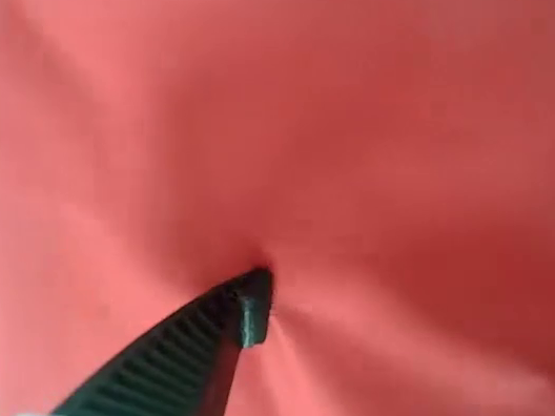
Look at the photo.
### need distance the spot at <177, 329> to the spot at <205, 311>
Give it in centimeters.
About 0.9 cm

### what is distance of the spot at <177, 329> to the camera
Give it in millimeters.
About 103 mm

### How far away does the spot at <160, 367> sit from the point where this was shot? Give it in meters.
About 0.093 m

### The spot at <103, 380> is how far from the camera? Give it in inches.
About 3.4 in

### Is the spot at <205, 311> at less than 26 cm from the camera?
Yes

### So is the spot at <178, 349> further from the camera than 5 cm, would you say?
Yes

